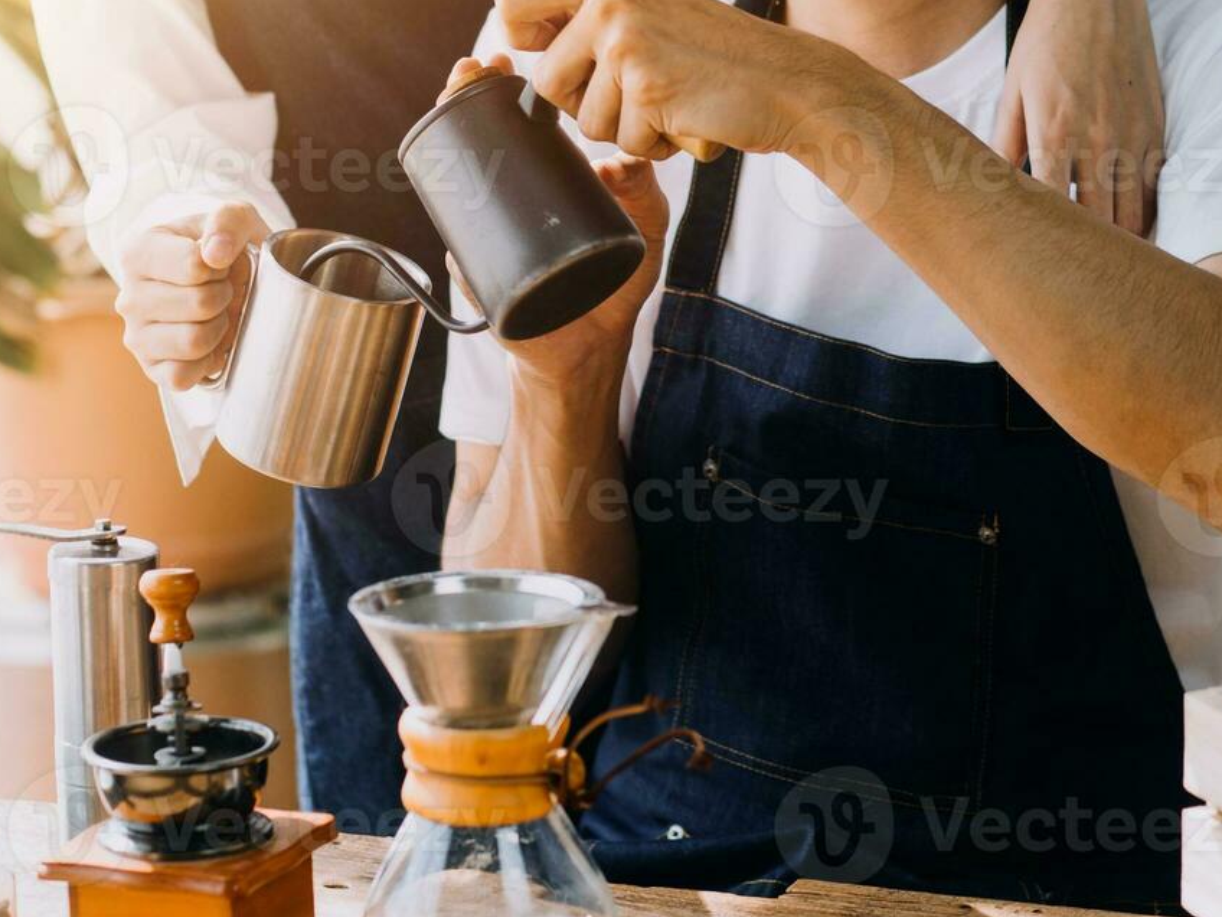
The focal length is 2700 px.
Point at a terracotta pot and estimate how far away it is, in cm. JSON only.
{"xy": [108, 453], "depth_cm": 227.3}
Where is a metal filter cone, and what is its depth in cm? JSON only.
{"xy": [487, 642], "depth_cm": 115.9}
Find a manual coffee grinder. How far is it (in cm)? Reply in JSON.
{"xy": [186, 884], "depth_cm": 119.2}
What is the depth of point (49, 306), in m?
2.233
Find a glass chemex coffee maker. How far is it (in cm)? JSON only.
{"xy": [503, 874], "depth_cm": 118.8}
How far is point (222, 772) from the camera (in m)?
1.203
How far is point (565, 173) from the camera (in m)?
1.327
